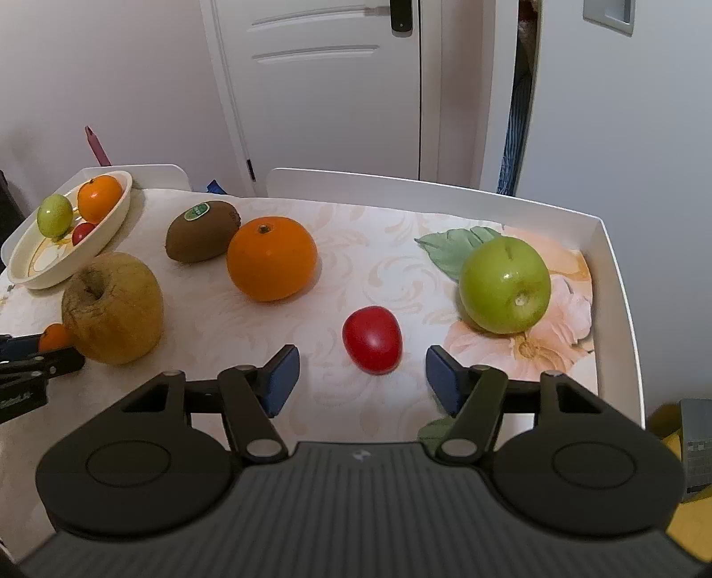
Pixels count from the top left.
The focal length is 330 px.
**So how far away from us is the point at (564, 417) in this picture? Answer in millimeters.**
61 millimeters

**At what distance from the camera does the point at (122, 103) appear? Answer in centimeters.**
72.8 centimeters

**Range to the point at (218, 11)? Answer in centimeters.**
84.9 centimeters

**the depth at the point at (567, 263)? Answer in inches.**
7.8 inches

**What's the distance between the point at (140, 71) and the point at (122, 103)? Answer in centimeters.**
13.0 centimeters

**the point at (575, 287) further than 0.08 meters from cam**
yep

